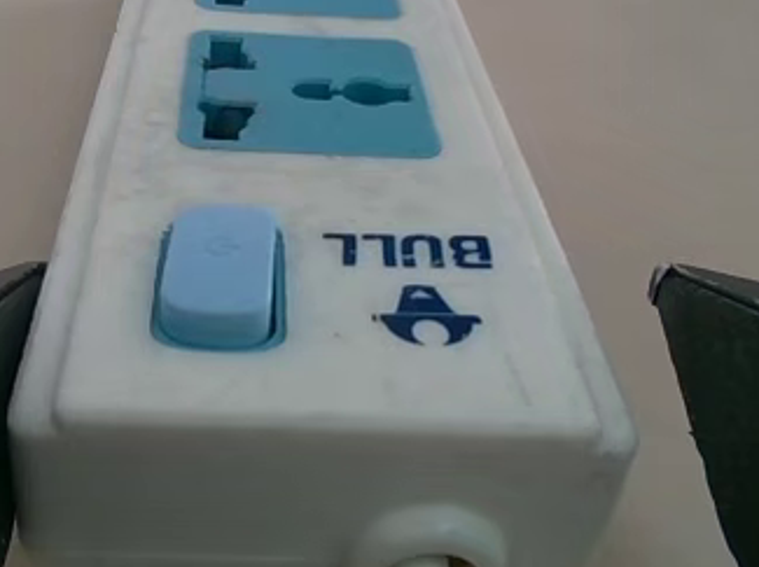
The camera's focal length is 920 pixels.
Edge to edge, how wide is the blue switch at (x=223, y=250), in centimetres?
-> 1.1 centimetres
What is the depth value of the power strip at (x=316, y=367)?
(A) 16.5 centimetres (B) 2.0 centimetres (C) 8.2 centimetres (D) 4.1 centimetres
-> C
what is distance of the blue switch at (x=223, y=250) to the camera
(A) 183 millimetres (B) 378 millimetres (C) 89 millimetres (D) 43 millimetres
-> C
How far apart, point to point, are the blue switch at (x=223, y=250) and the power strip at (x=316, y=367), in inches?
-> 0.6 inches
